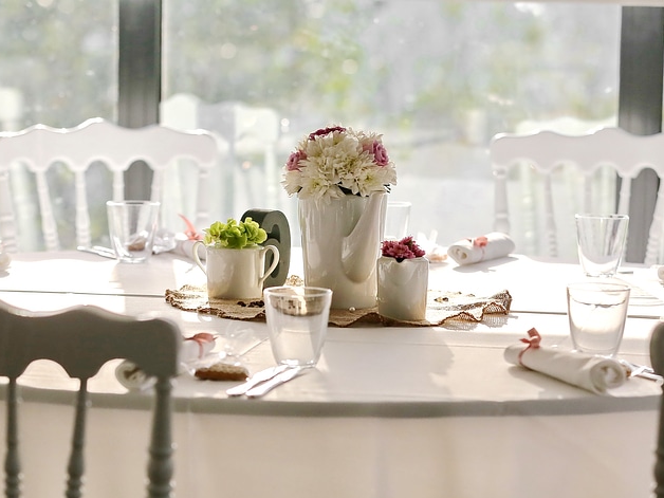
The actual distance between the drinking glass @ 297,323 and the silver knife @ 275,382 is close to 0.1 m.
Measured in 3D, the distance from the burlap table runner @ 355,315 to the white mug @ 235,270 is 0.2 m.
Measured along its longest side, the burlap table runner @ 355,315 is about 0.5 m.
